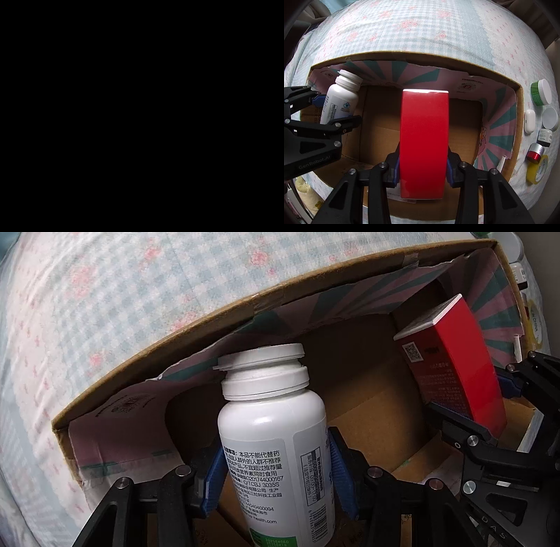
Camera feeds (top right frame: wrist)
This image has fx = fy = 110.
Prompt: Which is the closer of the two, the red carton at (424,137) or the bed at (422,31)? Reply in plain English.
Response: Weighing the red carton at (424,137) against the bed at (422,31) for camera distance, the nearer is the red carton.

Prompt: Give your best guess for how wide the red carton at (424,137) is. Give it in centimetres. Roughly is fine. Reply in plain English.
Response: The physical width of the red carton at (424,137) comes out to 4 cm.

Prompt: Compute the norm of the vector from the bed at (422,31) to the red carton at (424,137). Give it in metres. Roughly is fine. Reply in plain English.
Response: The red carton at (424,137) lies at a distance from the bed at (422,31) of about 0.23 m.

